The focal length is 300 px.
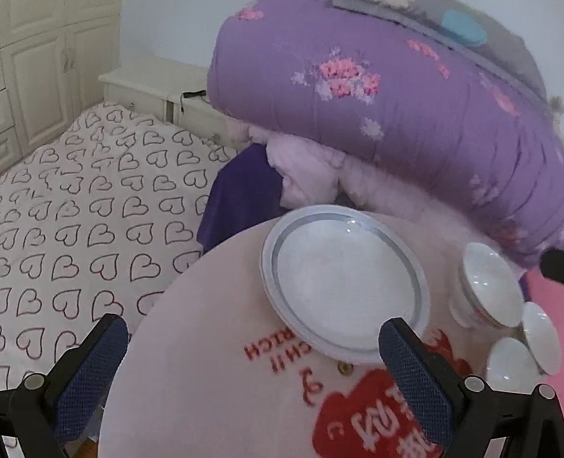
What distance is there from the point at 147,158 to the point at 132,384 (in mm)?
1096

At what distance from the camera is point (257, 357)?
26.8cm

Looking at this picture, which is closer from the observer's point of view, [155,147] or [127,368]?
[127,368]

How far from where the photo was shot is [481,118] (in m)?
0.56

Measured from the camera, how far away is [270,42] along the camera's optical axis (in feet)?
2.07

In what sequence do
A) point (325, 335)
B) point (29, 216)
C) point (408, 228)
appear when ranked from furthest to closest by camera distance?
point (29, 216), point (408, 228), point (325, 335)

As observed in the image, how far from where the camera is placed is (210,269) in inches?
12.71

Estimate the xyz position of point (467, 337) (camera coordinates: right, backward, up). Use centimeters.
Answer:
(25.0, -34.8, -14.1)

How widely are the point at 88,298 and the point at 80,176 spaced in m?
0.52

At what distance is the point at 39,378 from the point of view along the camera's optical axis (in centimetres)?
5.9

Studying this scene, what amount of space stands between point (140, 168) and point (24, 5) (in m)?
1.10

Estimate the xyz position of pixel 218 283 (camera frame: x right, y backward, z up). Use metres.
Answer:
(-0.064, -0.314, -0.056)

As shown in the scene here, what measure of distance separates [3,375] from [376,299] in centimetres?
84.8

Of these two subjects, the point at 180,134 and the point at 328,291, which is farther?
the point at 180,134

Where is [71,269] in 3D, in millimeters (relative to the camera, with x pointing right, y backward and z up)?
(-596, -751, -118)

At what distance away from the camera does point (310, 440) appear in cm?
22.4

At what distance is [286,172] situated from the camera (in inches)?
31.63

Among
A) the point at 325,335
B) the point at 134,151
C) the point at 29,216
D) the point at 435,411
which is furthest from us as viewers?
the point at 134,151

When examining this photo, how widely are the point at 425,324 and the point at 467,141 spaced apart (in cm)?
45.2

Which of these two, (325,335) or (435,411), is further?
(325,335)

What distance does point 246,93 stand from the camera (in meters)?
0.70

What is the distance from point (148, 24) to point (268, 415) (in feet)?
6.48

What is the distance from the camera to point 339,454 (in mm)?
219
